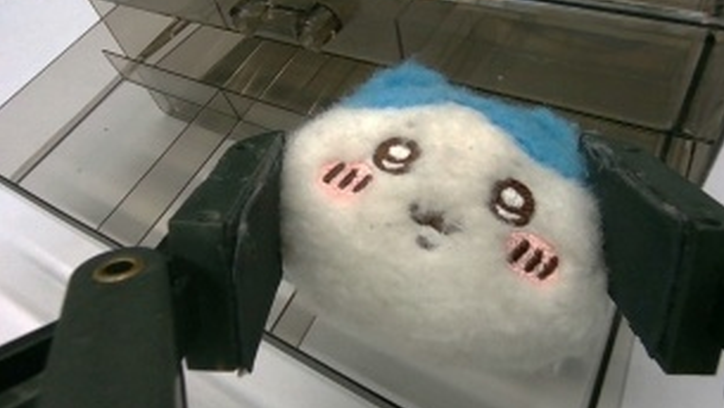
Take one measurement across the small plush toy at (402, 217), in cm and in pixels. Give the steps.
Actual size ≈ 4.8 cm
Edge pixels: (283, 217), (597, 217)
Apparent size = 597 − 283 = 314 px
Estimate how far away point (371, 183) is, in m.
0.072
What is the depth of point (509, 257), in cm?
7.0
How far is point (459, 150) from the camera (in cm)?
7.4
